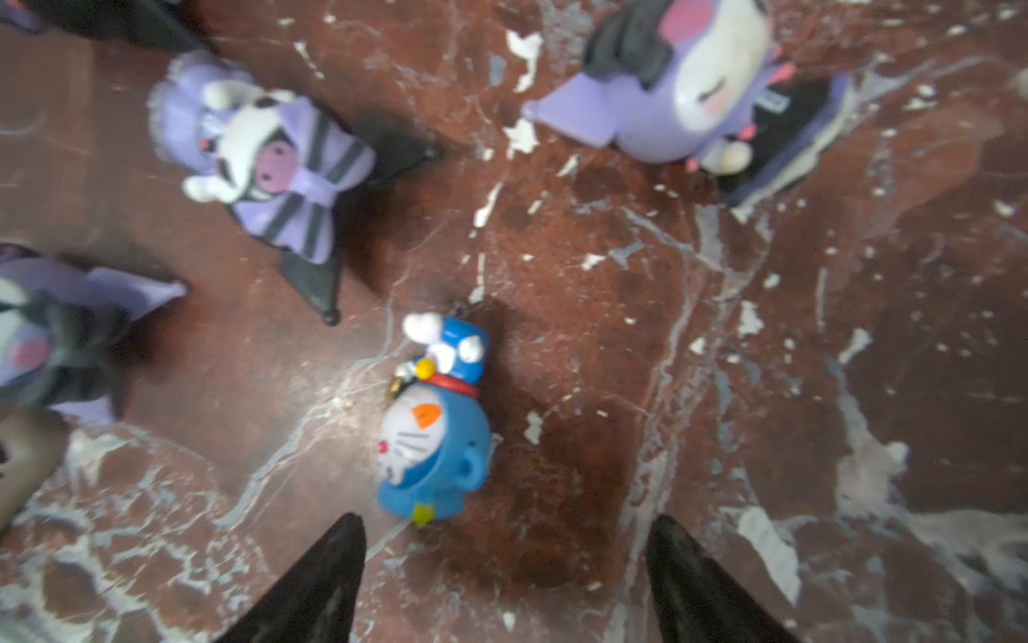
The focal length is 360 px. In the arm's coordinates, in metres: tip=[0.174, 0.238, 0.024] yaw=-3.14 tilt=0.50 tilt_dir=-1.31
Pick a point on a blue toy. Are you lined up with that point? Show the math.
Blue toy: pixel (434, 424)
Where the gripper would land: (503, 503)
Error right in the picture ≈ -0.013 m
Error up in the picture ≈ 0.029 m
Picture right, in the arm's axes = (cos(yaw), sin(yaw)) = (cos(-3.14), sin(-3.14)) = (-1.000, -0.002)
Picture up, in the arm's axes = (-sin(yaw), cos(yaw)) = (0.002, -1.000)
Move = error right × picture right + error up × picture up = -0.013 × (-1.000, -0.002) + 0.029 × (0.002, -1.000) = (0.013, -0.029) m
New position = tip + move = (0.174, 0.238) + (0.013, -0.029) = (0.187, 0.209) m
Length of the move = √(0.013² + (-0.029)²) = 0.032 m
Lined up (within 0.02 m)? 0.032 ≥ 0.02, so no
